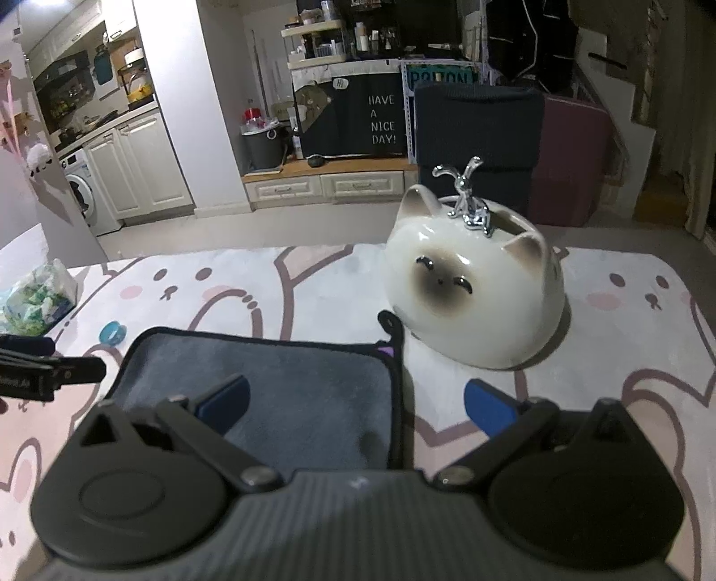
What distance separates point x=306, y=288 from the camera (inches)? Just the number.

14.1

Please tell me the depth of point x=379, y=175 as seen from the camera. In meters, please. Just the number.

1.762

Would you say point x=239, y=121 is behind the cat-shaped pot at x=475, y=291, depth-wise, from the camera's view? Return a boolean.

true

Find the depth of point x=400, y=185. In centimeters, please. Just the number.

178.3

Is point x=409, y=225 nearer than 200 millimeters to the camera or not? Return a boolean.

false

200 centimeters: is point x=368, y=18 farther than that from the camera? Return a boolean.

false

